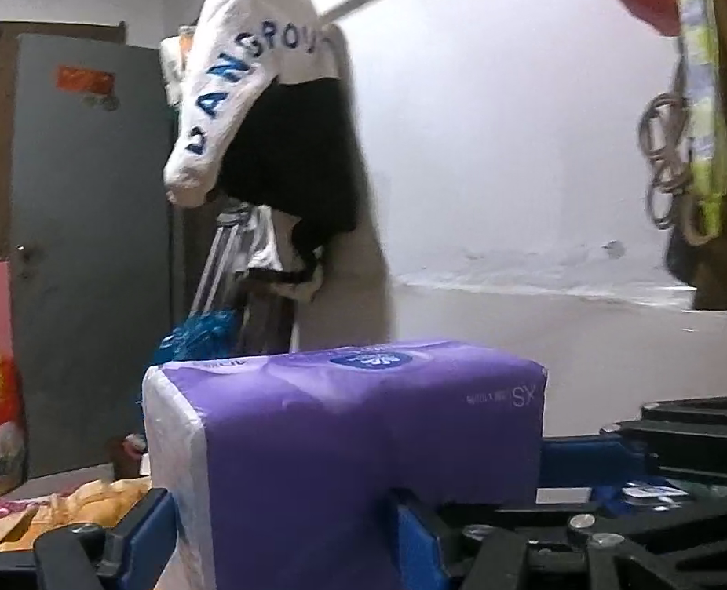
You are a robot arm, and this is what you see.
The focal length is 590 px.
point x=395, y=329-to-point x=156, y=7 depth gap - 1.34 m.
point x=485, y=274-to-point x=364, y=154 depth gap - 0.29 m.
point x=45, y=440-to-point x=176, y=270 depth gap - 0.40 m.
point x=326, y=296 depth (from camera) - 1.49 m.
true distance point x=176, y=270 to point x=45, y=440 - 0.99 m.
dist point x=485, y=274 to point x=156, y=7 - 2.46 m.
